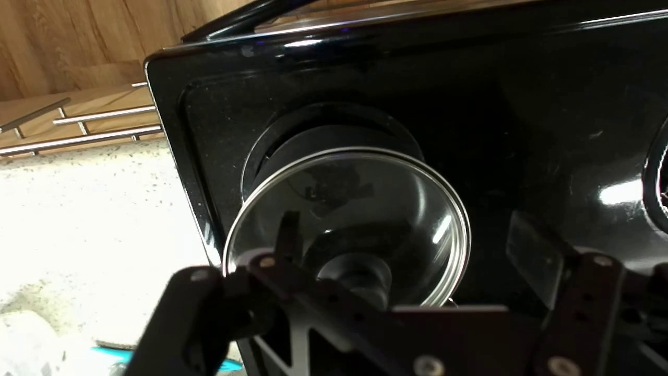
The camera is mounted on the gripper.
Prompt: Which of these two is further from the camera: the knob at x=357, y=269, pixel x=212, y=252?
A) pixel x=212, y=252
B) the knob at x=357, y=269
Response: A

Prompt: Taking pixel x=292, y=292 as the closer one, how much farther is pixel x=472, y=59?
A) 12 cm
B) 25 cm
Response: B

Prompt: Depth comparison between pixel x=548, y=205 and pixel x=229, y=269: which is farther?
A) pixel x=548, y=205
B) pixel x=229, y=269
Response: A

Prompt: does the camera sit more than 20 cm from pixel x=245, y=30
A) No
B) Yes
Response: B

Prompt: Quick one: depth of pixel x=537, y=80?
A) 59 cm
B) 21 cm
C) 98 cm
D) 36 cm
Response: D

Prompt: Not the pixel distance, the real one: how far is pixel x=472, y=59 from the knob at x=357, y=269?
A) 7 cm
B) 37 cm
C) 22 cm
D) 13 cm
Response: C

